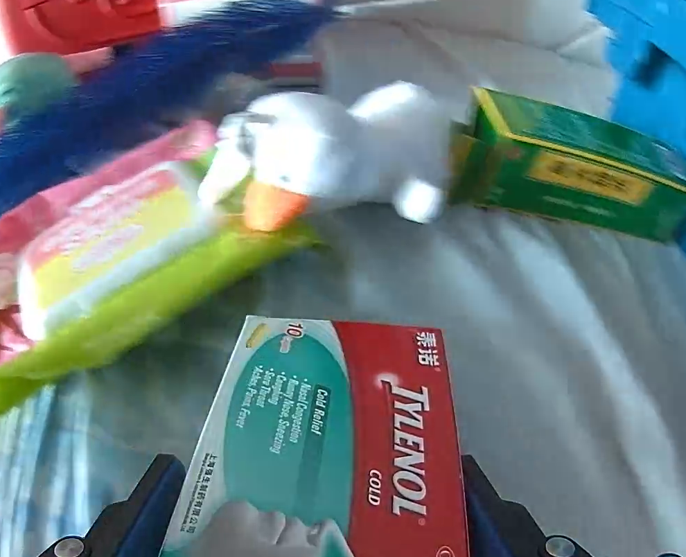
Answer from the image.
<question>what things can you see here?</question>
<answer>there's a tylenol cold box, a white plush toy with an orange part, a green box, a pink and green packet, a fuzzy blue object and something red at the top left, on a pale cloth.</answer>
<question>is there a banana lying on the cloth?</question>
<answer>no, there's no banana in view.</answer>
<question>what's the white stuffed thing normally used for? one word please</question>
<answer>play</answer>
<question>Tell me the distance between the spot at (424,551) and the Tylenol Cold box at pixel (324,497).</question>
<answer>Around 2.6 cm</answer>
